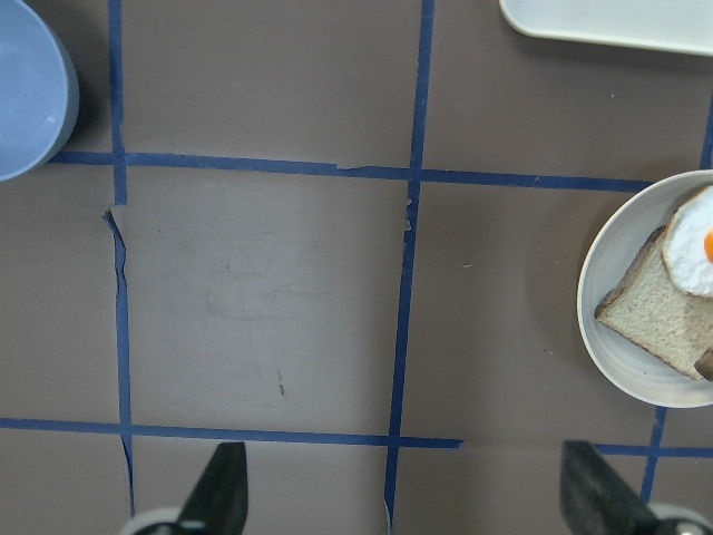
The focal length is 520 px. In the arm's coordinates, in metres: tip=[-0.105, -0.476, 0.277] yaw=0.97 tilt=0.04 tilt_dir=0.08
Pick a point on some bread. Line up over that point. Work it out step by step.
Bread: at (666, 322)
Where the gripper would land: (368, 289)
Error right in the picture ≈ 0.250 m
Error up in the picture ≈ -0.031 m
Picture right, in the arm's axes = (cos(yaw), sin(yaw)) = (cos(0.97), sin(0.97)) = (0.565, 0.825)
Picture up, in the arm's axes = (-sin(yaw), cos(yaw)) = (-0.825, 0.565)
Move = error right * picture right + error up * picture up = 0.250 * (0.565, 0.825) + (-0.031) * (-0.825, 0.565) = (0.167, 0.189) m
Target = tip + move = (-0.105, -0.476) + (0.167, 0.189) = (0.062, -0.287) m
Length of the move = sqrt(0.167^2 + 0.189^2) = 0.252 m
Lined up before the move (within 0.02 m)? 0.252 >= 0.02, so no
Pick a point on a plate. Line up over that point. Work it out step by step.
Plate: at (632, 368)
Where the gripper would land: (368, 289)
Error right in the picture ≈ 0.230 m
Error up in the picture ≈ -0.075 m
Picture right, in the arm's axes = (cos(yaw), sin(yaw)) = (cos(0.97), sin(0.97)) = (0.565, 0.825)
Picture up, in the arm's axes = (-sin(yaw), cos(yaw)) = (-0.825, 0.565)
Move = error right * picture right + error up * picture up = 0.230 * (0.565, 0.825) + (-0.075) * (-0.825, 0.565) = (0.192, 0.147) m
Target = tip + move = (-0.105, -0.476) + (0.192, 0.147) = (0.087, -0.329) m
Length of the move = sqrt(0.192^2 + 0.147^2) = 0.242 m
Lined up before the move (within 0.02 m)? 0.242 >= 0.02, so no
